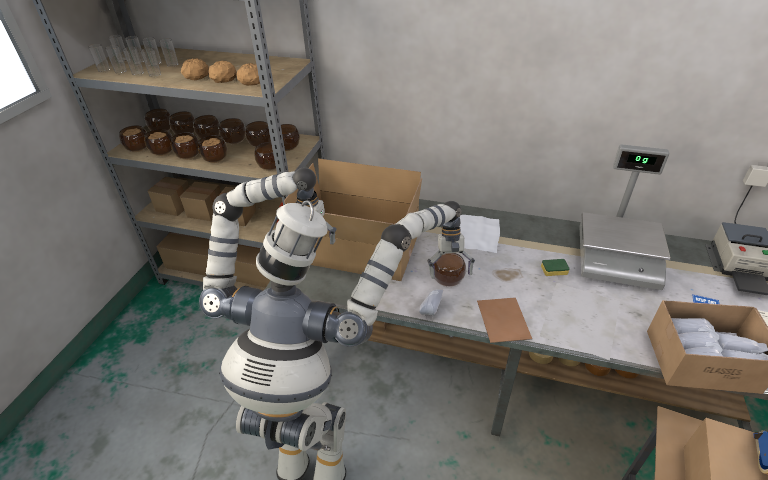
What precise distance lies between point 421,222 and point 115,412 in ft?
6.095

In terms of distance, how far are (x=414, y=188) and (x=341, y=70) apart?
2.343 ft

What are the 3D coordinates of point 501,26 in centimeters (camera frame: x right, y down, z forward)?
(47.6, -86.5, 197.5)

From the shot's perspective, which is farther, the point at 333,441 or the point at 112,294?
the point at 112,294

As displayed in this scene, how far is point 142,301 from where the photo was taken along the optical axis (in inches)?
113.71

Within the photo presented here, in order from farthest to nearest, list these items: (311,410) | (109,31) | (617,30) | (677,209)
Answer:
(109,31), (677,209), (617,30), (311,410)

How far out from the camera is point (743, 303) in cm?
182.4

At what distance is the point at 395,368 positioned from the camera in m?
2.489

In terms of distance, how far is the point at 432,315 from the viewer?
70.62 inches

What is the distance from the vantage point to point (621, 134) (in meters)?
2.115

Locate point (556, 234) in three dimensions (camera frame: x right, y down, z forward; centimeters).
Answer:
(76.4, -2.4, 215.8)

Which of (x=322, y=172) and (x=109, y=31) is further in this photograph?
(x=109, y=31)

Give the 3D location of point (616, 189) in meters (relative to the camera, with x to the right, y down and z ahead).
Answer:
(1.088, -0.236, 2.280)

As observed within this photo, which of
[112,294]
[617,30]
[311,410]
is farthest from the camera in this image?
[112,294]

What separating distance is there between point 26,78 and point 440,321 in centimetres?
200.8

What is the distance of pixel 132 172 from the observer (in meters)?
2.748

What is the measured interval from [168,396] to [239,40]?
176.2 cm

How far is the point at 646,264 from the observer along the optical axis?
6.190ft

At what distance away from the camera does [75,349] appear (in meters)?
2.551

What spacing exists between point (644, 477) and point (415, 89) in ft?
6.391

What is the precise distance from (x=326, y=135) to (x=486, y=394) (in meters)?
1.528

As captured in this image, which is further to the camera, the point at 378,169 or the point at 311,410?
the point at 378,169

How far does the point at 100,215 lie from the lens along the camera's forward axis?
2.577 meters
